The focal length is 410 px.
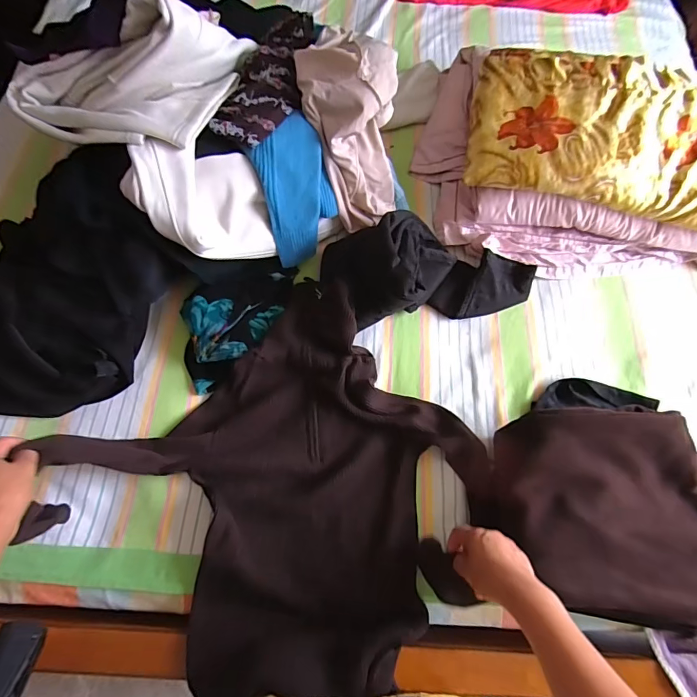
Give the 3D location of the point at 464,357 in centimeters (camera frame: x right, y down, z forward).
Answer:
(21.4, 1.8, 75.0)

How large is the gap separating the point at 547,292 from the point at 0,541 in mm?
890

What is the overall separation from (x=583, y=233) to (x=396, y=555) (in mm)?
722

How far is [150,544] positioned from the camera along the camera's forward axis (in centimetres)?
60.3

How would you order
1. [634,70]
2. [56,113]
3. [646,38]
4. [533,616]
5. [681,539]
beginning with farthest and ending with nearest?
[646,38] → [634,70] → [56,113] → [681,539] → [533,616]

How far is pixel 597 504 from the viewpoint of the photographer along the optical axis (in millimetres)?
558

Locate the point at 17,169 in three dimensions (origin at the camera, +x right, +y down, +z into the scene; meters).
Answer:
(-0.720, -0.390, 0.884)

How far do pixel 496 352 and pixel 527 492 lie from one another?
0.885 feet

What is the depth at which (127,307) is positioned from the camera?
0.68 metres

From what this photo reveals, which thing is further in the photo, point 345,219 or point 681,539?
point 345,219

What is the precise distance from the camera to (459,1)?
1.14 meters

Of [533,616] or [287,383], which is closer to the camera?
[533,616]

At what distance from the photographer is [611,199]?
0.73 metres

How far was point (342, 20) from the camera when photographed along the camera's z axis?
3.615 ft

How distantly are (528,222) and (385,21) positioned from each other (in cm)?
75.3

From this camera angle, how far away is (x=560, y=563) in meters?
0.53

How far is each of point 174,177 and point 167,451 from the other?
1.401 ft

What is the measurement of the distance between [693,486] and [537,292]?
1.304 ft

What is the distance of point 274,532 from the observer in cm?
61.1

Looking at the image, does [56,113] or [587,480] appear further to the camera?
[56,113]

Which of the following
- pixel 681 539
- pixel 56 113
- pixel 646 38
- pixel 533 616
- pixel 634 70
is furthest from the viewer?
pixel 646 38

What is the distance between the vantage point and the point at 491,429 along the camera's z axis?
0.69 m

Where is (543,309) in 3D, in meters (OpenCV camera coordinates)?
(0.378, -0.076, 0.786)
